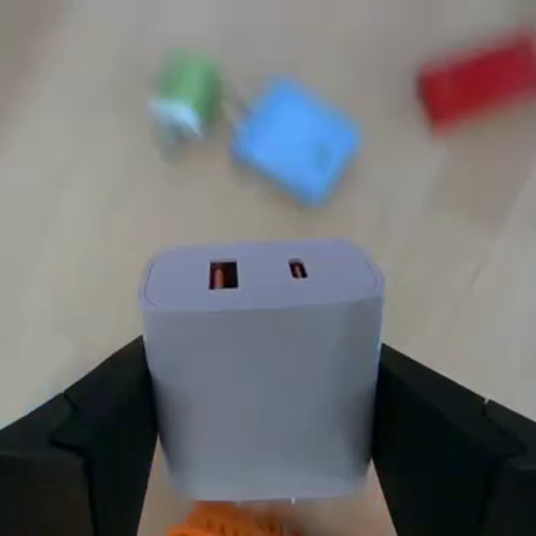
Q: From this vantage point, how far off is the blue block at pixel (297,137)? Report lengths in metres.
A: ~0.251 m
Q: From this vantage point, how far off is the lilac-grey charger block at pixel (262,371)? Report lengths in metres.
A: ~0.080 m
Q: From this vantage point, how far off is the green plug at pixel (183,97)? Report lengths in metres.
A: ~0.250 m
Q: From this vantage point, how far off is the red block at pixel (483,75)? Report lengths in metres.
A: ~0.257 m
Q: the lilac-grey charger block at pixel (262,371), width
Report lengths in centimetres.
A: ~3.9 cm
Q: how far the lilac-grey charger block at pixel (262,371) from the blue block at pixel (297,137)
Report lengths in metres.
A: ~0.196 m
